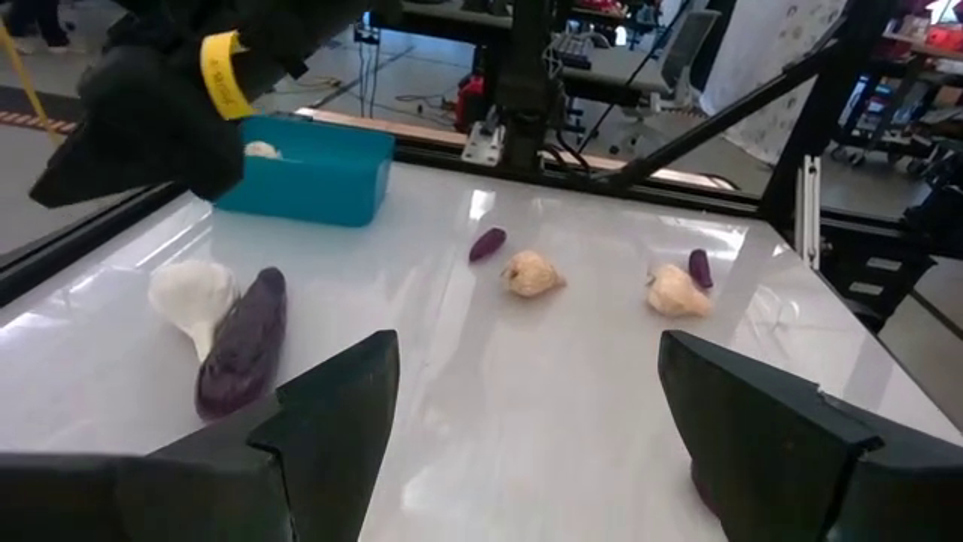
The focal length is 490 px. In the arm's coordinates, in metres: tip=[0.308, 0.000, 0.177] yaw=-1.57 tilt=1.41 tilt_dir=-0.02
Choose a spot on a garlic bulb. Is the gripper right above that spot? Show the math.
Garlic bulb: at (188, 294)
Spot straight below the gripper: below the picture
Gap right in the picture ≈ -0.198 m
Gap up in the picture ≈ 0.193 m
Picture right, in the arm's axes = (cos(yaw), sin(yaw)) = (cos(-1.57), sin(-1.57)) = (0.001, -1.000)
Picture up, in the arm's axes = (-sin(yaw), cos(yaw)) = (1.000, 0.001)
Move = gap right × picture right + gap up × picture up = -0.198 × (0.001, -1.000) + 0.193 × (1.000, 0.001) = (0.193, 0.198) m
New position = tip + move = (0.308, 0.000) + (0.193, 0.198) = (0.501, 0.198) m
Length of the move = √(0.193² + 0.198²) = 0.277 m
Lined up (within 0.02 m)? 0.277 ≥ 0.02, so no
